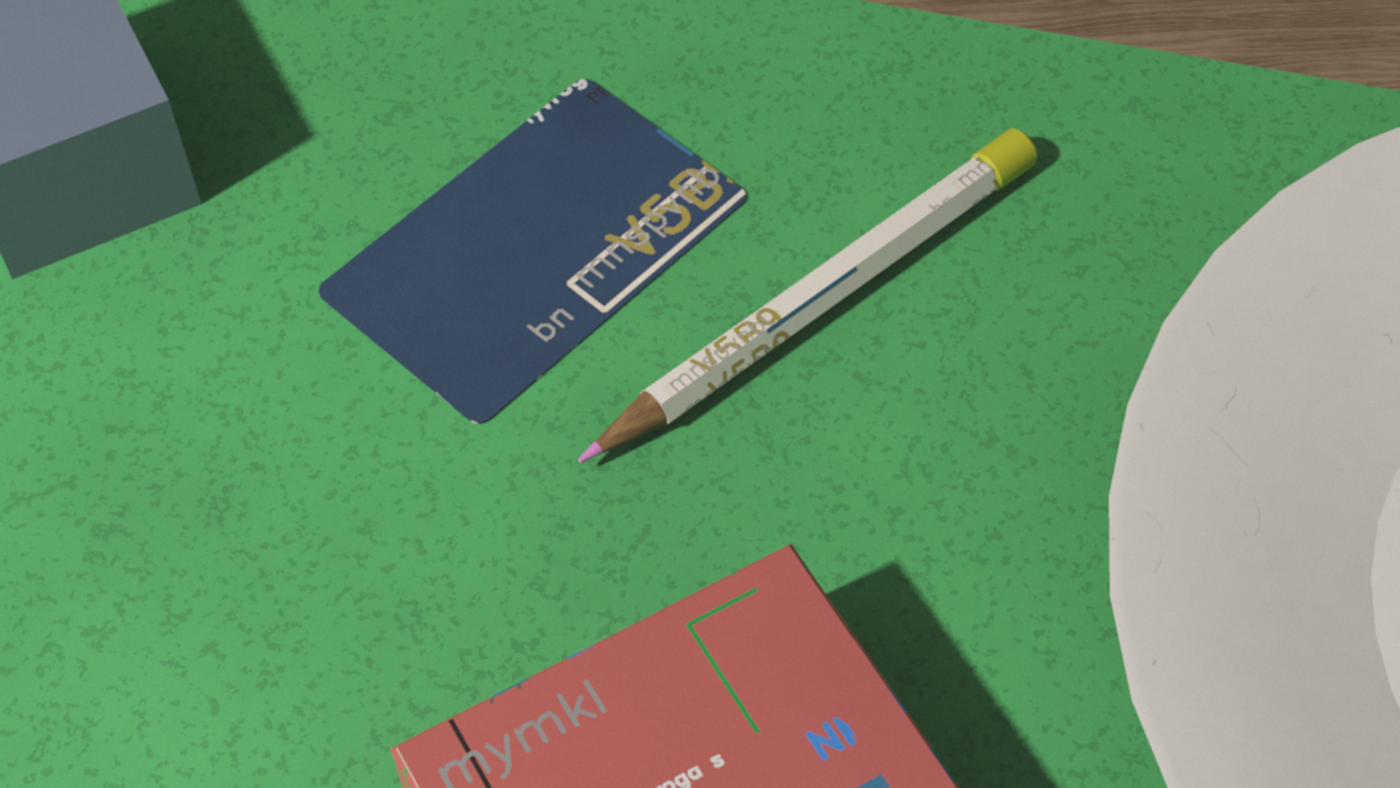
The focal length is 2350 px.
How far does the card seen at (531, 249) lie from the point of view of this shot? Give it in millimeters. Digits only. 531
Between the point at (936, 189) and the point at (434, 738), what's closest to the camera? point at (434, 738)
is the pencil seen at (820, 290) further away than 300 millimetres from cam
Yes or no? yes
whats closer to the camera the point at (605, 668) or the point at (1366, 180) point at (605, 668)
